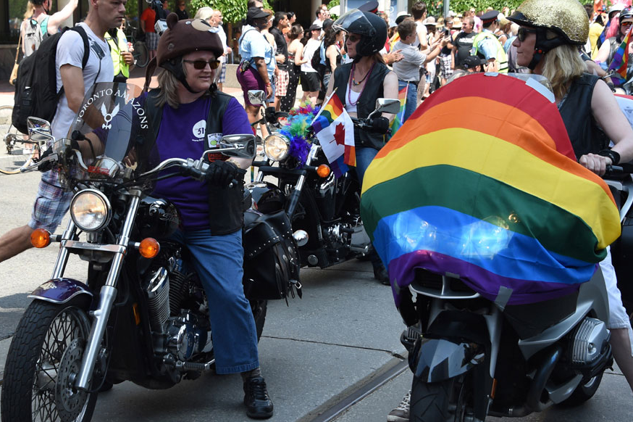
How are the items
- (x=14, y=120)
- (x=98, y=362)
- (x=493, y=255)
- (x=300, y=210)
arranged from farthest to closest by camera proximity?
(x=300, y=210) → (x=14, y=120) → (x=98, y=362) → (x=493, y=255)

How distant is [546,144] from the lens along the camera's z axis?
3.41 m

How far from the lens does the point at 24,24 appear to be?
13.0 metres

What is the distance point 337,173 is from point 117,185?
128 inches

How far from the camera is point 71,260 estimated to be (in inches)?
295

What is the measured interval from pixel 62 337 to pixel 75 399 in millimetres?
261

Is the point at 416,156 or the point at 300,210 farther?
the point at 300,210

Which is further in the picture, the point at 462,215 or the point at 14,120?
the point at 14,120

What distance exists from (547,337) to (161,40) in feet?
7.30

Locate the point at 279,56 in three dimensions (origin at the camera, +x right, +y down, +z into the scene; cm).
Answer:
(-63, -267, 1637)

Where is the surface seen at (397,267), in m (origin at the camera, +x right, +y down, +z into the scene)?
(0.29, 0.20, 3.42)

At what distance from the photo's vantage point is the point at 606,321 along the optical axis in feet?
12.9

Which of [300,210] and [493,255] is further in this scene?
[300,210]

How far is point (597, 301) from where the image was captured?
385 centimetres

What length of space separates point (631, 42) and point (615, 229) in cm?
1168

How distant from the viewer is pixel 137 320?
13.2 ft

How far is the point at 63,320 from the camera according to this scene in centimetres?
375

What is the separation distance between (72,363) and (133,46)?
24507mm

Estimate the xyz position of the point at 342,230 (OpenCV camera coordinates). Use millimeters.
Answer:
(196, 148, 7108)

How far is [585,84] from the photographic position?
13.5ft

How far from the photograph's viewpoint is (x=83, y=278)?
6909 mm

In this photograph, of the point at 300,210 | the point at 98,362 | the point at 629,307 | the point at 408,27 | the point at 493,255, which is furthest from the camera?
the point at 408,27

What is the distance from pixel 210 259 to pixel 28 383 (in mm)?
1093
